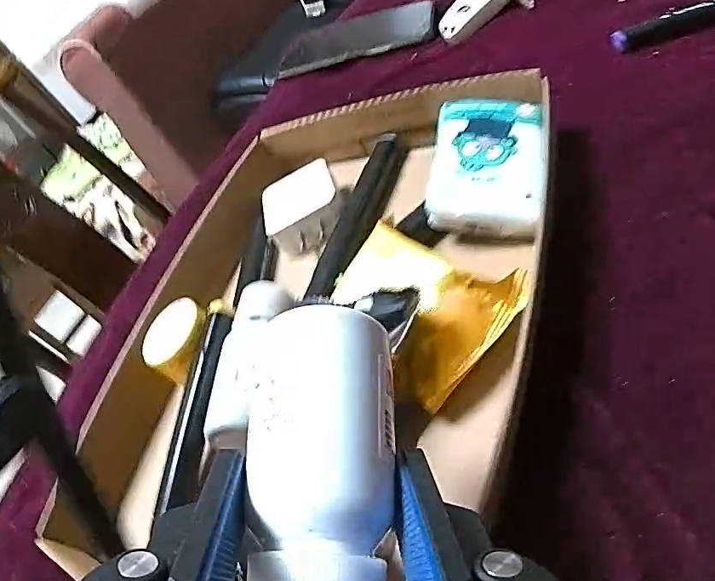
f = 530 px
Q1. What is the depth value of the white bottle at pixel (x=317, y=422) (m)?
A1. 0.103

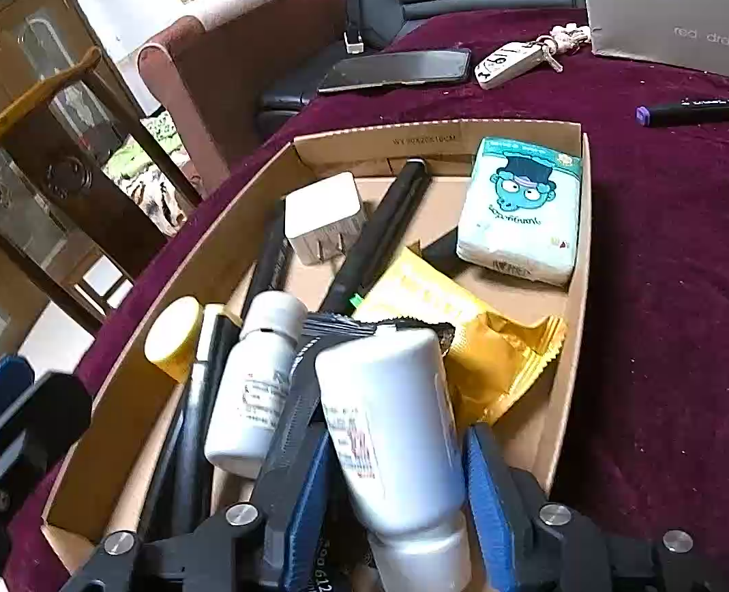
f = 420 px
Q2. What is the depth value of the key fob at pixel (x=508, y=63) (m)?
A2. 0.320

